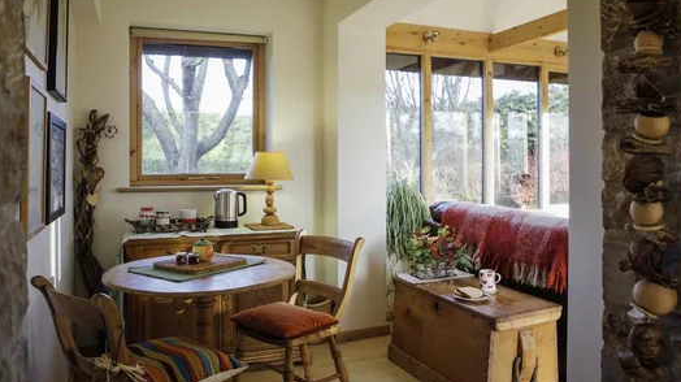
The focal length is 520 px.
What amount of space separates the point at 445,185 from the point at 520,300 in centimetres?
204

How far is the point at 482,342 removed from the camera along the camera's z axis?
8.20 feet

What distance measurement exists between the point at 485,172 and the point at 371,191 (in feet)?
5.10

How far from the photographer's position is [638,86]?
3.35 feet

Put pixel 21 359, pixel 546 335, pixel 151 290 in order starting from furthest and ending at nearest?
pixel 546 335 > pixel 151 290 > pixel 21 359

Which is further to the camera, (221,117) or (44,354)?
(221,117)

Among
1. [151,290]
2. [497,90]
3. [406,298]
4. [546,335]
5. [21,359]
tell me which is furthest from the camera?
[497,90]

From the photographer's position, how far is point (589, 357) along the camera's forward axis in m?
1.58

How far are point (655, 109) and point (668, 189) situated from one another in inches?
6.1

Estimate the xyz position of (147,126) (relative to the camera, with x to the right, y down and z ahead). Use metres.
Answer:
(-1.37, -0.45, 3.70)

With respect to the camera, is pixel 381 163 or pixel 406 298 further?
pixel 381 163

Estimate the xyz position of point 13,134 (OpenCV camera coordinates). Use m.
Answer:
(-0.47, -0.08, 0.75)

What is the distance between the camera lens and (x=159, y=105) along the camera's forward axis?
3.73 metres

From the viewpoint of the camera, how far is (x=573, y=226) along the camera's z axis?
1613 mm

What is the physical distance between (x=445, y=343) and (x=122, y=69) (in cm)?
268

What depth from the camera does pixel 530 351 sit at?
254 cm

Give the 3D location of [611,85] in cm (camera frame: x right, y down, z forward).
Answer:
(60, -24, 117)

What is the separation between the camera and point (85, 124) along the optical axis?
11.1ft

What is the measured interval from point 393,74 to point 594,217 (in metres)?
3.09

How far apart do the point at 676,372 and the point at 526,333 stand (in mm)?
1613

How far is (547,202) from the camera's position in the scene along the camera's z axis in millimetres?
5195

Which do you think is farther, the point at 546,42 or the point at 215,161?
the point at 546,42

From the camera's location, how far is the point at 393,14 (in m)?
3.52
